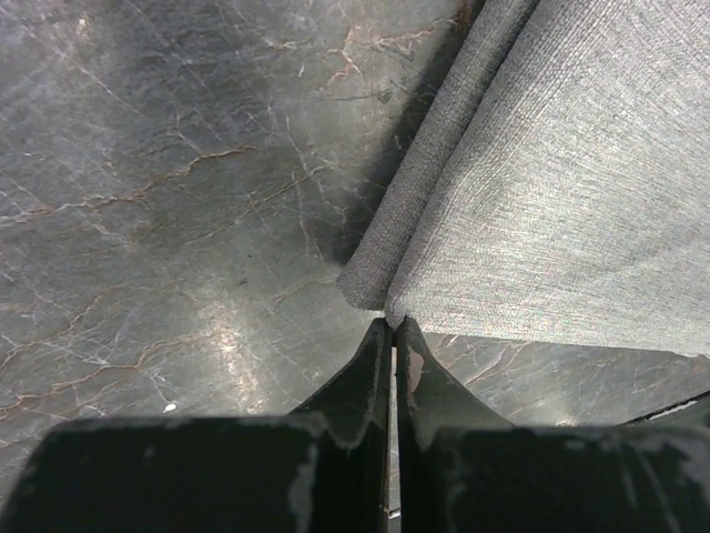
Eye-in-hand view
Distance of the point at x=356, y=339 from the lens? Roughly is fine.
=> 7 inches
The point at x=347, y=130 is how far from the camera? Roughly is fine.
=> 5 inches
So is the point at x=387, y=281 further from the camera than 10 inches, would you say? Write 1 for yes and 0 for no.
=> 0
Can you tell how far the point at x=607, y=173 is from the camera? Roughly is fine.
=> 6 inches
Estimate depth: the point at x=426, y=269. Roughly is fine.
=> 6 inches
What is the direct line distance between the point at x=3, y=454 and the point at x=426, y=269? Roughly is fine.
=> 6 inches
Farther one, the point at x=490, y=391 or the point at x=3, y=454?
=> The point at x=490, y=391
